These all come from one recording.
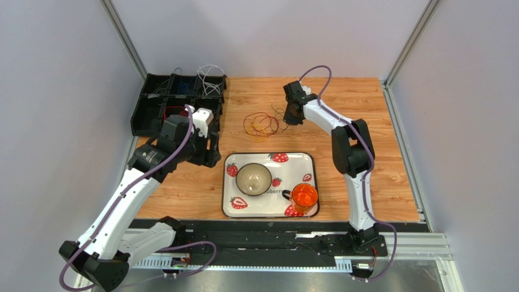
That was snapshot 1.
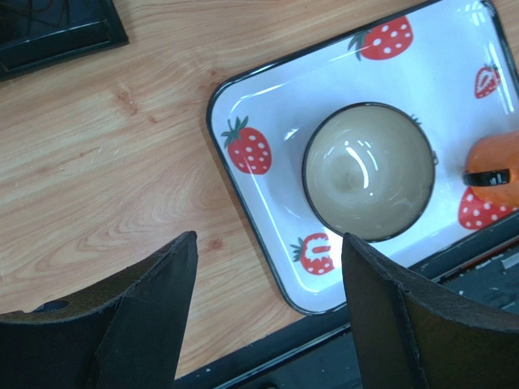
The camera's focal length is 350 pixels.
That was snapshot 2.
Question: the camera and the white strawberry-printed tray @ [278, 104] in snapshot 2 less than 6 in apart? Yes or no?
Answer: no

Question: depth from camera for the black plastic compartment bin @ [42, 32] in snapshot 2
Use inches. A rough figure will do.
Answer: Close to 12 in.

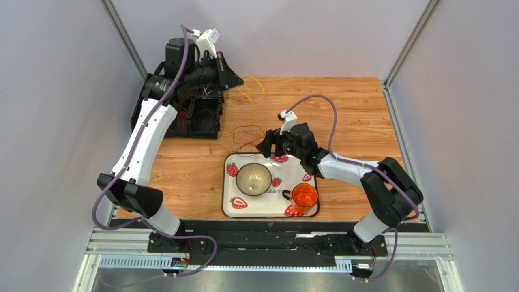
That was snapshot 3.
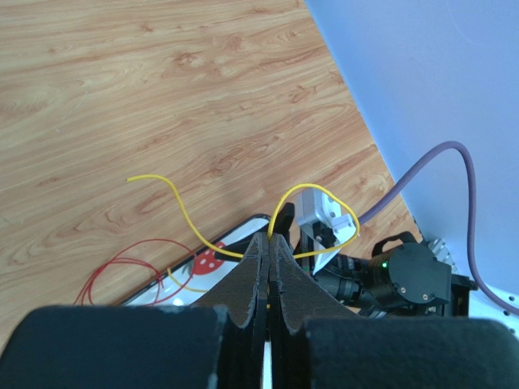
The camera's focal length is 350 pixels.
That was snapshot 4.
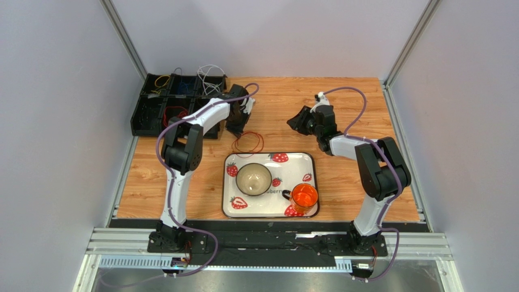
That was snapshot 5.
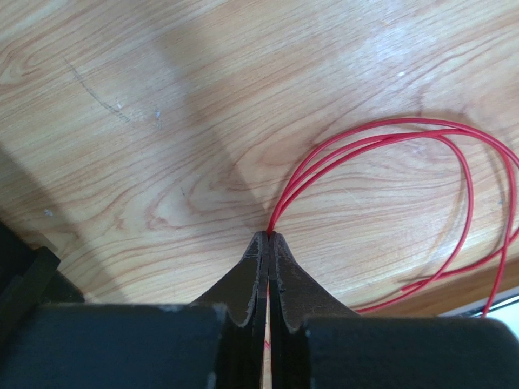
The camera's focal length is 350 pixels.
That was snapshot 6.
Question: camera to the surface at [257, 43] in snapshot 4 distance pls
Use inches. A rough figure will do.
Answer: Close to 27 in.

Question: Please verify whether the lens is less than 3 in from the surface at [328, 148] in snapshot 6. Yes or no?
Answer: no

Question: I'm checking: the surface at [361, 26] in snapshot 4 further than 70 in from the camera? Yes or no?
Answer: no

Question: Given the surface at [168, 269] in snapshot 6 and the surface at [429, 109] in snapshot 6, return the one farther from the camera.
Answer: My answer is the surface at [168, 269] in snapshot 6.

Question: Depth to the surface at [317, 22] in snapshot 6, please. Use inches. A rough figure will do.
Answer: 4 in or so.

